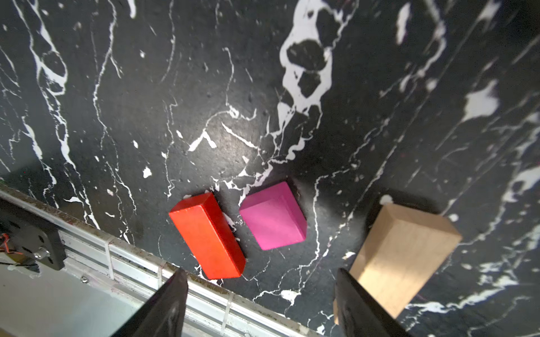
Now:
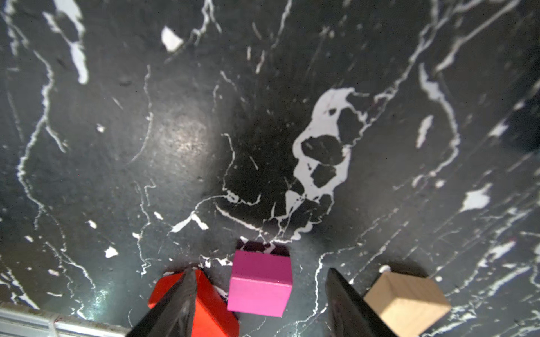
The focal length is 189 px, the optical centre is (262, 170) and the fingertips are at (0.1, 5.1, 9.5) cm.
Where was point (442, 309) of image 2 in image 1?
[451, 240]
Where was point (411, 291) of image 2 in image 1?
[411, 217]
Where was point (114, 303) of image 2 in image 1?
[149, 227]
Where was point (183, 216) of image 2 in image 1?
[197, 134]
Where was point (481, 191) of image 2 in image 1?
[484, 92]
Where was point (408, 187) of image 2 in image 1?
[396, 92]
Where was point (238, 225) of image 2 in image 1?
[239, 142]
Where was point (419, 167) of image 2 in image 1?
[405, 67]
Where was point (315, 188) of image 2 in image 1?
[303, 98]
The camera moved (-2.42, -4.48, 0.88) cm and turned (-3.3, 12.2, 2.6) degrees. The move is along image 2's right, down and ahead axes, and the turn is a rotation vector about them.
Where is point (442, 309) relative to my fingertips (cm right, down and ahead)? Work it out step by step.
Same point in image 1: (451, 240)
Lens distortion: small
Without the rotation = (451, 240) rotated by (3.3, -12.2, -2.6) degrees = (384, 212)
Parallax in y = 212 - 309 = -97 px
Pixels from centre = 212 - 170 = 42 px
Depth = (focal length * move down - pixels from centre * move ahead) / parallax = (189 * (-4.48) - 42 * 0.88) / (-97) = (-846.72 - 36.96) / (-97) = -883.68 / (-97) = 9.1 cm
Right of the camera: about 8.7 cm
Down from the camera: about 6.3 cm
Offset = (right, down, depth) - fingertips = (8.7, 6.3, 9.1) - (0.1, 5.1, 9.5) = (8.6, 1.2, -0.4) cm
Between the fingers? no
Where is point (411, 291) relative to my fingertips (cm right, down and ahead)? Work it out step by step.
Same point in image 1: (411, 217)
Lens distortion: small
Without the rotation = (411, 217) rotated by (3.3, -12.2, -2.6) degrees = (355, 195)
Parallax in y = 195 - 291 = -96 px
Pixels from centre = 195 - 170 = 25 px
Depth = (focal length * move down - pixels from centre * move ahead) / parallax = (189 * (-4.48) - 25 * 0.88) / (-96) = (-846.72 - 22) / (-96) = -868.72 / (-96) = 9.0 cm
Right of the camera: about 7.2 cm
Down from the camera: about 5.4 cm
Offset = (right, down, depth) - fingertips = (7.2, 5.4, 9.0) - (0.1, 5.1, 9.5) = (7.1, 0.3, -0.5) cm
Between the fingers? no
